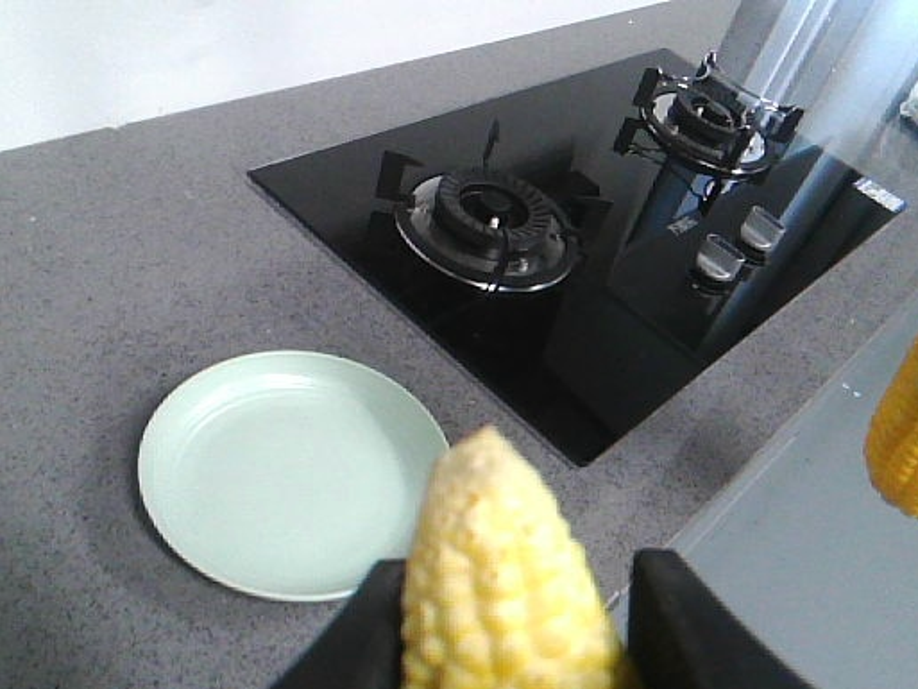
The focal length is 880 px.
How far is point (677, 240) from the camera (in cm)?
92.2
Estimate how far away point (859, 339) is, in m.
0.91
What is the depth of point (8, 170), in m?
0.70
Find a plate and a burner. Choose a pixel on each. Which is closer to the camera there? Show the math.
Plate: pixel (285, 464), depth ≈ 58.3 cm
Burner: pixel (480, 222), depth ≈ 78.3 cm
Depths: 58.3 < 78.3
Closer: plate
